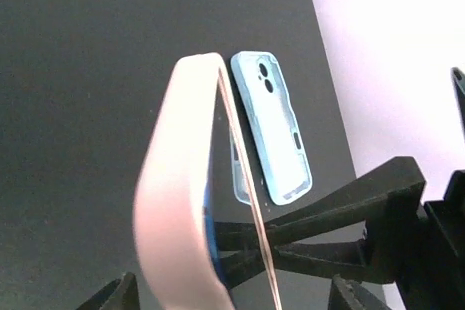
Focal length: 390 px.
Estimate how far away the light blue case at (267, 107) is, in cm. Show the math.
Actual span: about 15.5 cm
Edge pixels: (251, 52), (295, 199)
Apparent span = sqrt((295 - 251)^2 + (199 - 52)^2) = 153 px
Depth = focal length * actual span / apparent span = 390 * 15.5 / 153 = 39.5 cm
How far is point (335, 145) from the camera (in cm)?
53.1
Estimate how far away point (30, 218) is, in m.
0.192
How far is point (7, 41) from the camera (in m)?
0.202
